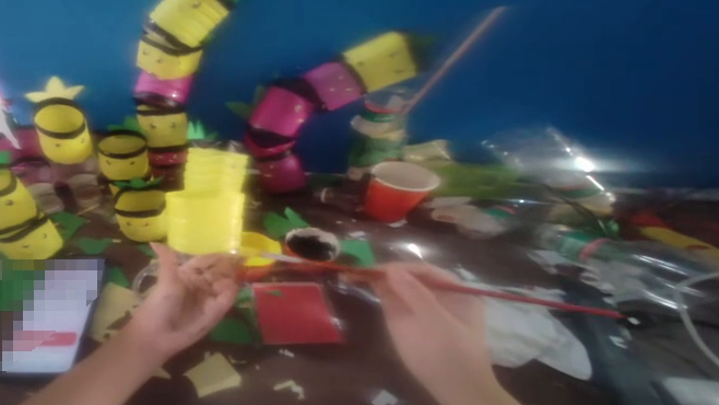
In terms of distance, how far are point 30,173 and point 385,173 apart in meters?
0.475

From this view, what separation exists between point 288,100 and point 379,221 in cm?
25.7

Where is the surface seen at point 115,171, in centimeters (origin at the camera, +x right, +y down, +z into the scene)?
(-28.4, -4.6, 36.1)

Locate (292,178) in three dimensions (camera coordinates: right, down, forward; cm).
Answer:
(-8.6, -4.3, 50.7)

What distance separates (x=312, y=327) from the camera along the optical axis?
375mm

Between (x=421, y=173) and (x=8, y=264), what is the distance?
0.519 m

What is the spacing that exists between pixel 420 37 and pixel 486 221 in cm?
30.5

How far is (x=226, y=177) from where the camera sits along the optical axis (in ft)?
1.183

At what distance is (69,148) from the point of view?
300mm

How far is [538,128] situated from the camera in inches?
20.97

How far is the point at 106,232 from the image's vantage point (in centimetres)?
39.1

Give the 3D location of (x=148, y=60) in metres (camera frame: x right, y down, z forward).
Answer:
(-0.212, -0.208, 0.317)

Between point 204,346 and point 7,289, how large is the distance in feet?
0.756

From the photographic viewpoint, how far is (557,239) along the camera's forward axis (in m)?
0.545

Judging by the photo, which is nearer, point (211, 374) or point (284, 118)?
point (211, 374)

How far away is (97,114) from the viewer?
0.343m

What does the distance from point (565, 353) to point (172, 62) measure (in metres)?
0.512

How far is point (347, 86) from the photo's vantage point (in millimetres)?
399

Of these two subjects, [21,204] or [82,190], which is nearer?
[21,204]

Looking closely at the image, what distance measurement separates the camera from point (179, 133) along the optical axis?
38.2 cm
